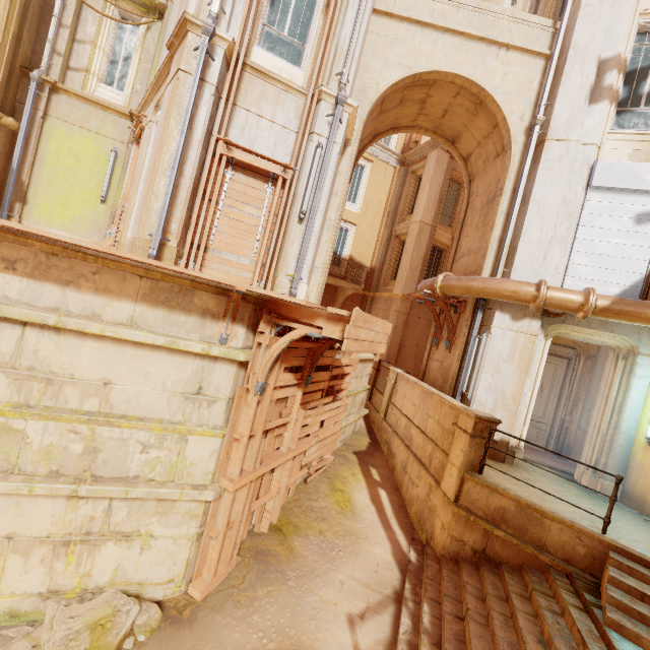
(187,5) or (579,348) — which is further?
(579,348)

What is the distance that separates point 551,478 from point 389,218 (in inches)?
617

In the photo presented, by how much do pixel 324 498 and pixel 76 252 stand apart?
730 centimetres

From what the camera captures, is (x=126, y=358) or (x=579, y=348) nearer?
(x=126, y=358)

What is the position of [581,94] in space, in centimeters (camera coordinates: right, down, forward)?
(618, -554, 783)

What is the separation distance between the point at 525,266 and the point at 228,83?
775cm

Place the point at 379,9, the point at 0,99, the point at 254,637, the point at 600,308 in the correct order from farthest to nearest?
the point at 0,99 → the point at 379,9 → the point at 600,308 → the point at 254,637

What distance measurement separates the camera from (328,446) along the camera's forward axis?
911 cm

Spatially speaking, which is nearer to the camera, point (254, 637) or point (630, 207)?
point (254, 637)

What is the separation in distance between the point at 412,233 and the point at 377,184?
448cm

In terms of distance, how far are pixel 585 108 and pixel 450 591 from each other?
35.5ft

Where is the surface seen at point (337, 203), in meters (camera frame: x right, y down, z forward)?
(0.33, -3.16, 8.47)

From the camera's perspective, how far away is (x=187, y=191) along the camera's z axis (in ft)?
20.8

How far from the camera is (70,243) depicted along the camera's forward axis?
371 cm

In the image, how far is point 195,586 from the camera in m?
5.02

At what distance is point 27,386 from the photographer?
13.9 feet

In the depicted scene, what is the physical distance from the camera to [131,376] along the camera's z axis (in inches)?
183

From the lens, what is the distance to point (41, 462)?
4312mm

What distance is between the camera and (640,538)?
5.49 meters

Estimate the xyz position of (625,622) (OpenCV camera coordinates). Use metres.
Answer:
(3.85, 3.81, 4.16)

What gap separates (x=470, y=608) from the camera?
506 cm

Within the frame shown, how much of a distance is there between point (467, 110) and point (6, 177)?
44.0 feet

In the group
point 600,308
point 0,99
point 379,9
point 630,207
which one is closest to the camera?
point 600,308
